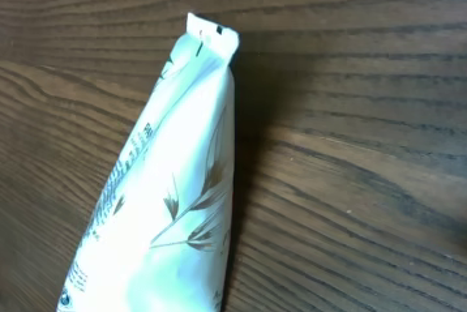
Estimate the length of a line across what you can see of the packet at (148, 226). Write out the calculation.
Physical span ≈ 4.7 cm
Edges: (95, 208), (227, 254)
Span in the image = sqrt((227 - 95)^2 + (254 - 208)^2) = 140 px
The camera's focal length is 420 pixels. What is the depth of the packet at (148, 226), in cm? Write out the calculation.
Depth = focal length * physical span / span in the image = 420 * 4.7 / 140 = 14.1 cm
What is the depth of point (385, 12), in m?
0.12
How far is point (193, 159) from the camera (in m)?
0.12
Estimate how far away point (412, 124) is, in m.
0.12
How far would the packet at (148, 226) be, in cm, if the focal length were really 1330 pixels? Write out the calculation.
Depth = focal length * physical span / span in the image = 1330 * 4.7 / 140 = 44.6 cm
